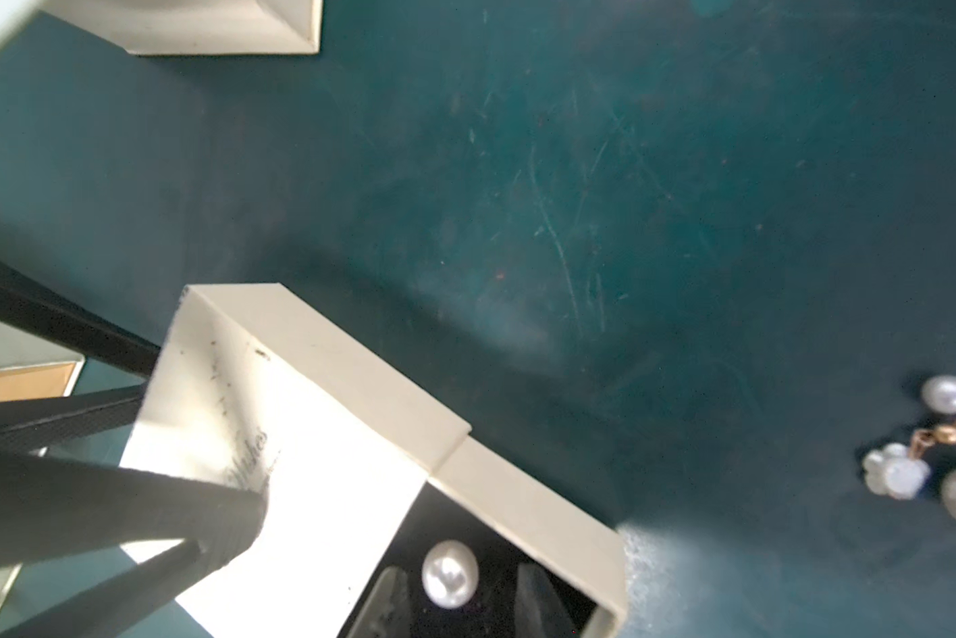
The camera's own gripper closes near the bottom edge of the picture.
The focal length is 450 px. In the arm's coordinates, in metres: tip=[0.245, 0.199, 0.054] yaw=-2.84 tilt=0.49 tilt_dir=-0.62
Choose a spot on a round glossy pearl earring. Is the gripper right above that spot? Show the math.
Round glossy pearl earring: at (450, 572)
Going straight down, the gripper lands at: (455, 580)
Error right in the image: about -0.002 m
Error up in the image: about 0.002 m
Image right, in the arm's axes = (cos(yaw), sin(yaw)) = (cos(-2.84), sin(-2.84)) = (-0.955, -0.297)
Image up, in the arm's axes = (-sin(yaw), cos(yaw)) = (0.297, -0.955)
Move = error right * image right + error up * image up = -0.002 * (-0.955, -0.297) + 0.002 * (0.297, -0.955) = (0.003, -0.001) m
Target = tip + move = (0.245, 0.199) + (0.003, -0.001) = (0.248, 0.198) m
Length of the move = sqrt(0.003^2 + (-0.001)^2) = 0.003 m
Lined up (within 0.02 m)? 0.003 < 0.02, so yes
